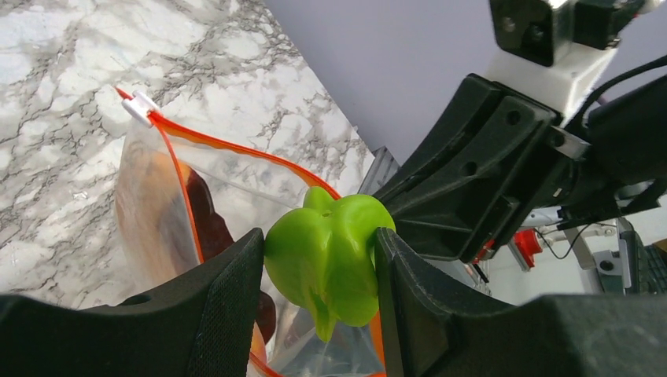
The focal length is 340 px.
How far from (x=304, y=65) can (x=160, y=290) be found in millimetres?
660

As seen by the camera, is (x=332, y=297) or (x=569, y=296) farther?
(x=332, y=297)

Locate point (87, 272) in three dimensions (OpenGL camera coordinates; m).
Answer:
(-0.222, -0.072, -0.301)

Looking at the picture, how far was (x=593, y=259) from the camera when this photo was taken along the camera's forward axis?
761 mm

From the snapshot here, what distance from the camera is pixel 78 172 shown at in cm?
32.2

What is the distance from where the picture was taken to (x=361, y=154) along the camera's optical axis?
73.2cm

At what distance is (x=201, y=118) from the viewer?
1.477 ft

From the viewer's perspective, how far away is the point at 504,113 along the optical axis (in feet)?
0.57

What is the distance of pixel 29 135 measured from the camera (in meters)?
0.30

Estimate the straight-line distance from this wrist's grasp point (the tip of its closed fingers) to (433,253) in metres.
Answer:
0.09

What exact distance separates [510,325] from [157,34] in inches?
20.70

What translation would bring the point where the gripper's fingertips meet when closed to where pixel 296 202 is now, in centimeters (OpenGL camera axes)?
(-5.5, 0.4, -38.6)

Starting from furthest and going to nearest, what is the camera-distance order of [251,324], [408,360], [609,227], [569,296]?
[609,227] > [251,324] > [408,360] > [569,296]

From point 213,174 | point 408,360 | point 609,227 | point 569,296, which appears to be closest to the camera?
point 569,296

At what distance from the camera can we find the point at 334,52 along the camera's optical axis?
702 millimetres

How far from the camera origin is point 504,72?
0.20m

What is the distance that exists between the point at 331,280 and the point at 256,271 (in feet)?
0.09

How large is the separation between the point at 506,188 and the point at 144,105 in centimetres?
19.0

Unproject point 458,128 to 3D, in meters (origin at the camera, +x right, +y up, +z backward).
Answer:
(0.068, 0.036, -0.191)

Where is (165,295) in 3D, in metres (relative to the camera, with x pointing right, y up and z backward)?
(-0.038, -0.023, -0.076)

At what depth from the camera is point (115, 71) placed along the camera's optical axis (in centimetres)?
38.2

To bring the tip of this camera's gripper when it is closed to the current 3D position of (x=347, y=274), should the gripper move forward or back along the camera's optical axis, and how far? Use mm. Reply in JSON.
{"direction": "back", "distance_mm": 23}

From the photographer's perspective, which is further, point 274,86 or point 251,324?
point 274,86

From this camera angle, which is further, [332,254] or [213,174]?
[213,174]

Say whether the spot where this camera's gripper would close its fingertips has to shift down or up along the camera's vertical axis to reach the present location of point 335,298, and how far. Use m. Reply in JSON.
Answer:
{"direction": "down", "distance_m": 0.022}

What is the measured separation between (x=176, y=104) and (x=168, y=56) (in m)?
0.07

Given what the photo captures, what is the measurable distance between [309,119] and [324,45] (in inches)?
7.25
